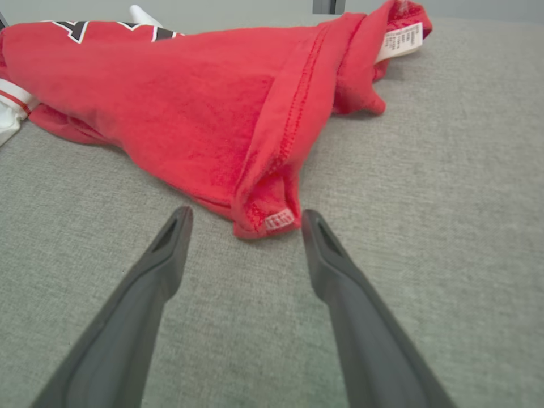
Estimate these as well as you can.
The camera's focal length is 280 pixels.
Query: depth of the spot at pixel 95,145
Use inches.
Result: The camera is 6.7 in from the spot at pixel 95,145.
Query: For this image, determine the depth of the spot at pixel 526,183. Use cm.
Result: 13.9 cm from the camera.
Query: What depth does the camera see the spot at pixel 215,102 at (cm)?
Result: Around 13.2 cm.
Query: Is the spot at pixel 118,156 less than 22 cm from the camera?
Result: Yes
